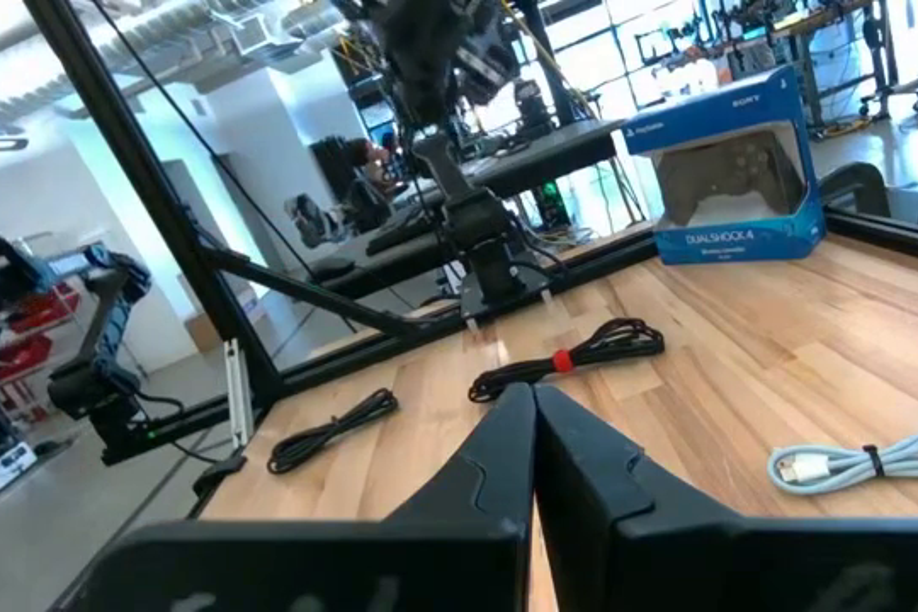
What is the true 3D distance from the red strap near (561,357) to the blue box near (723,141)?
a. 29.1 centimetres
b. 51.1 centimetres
a
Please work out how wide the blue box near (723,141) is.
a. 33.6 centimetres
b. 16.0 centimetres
b
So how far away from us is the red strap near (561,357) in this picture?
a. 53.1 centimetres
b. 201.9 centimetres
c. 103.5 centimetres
a
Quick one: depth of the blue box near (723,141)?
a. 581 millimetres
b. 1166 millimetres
a
